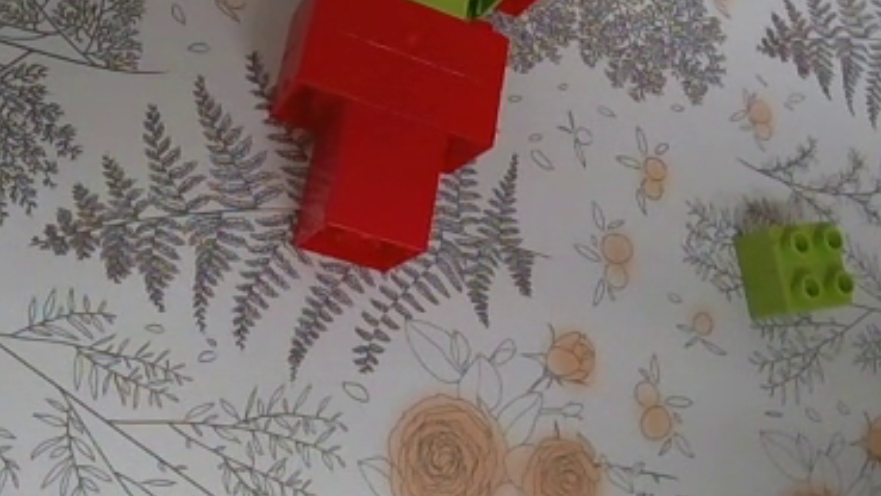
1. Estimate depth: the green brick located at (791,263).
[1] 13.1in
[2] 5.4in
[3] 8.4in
[1]
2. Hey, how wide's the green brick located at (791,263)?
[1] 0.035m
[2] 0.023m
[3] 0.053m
[1]
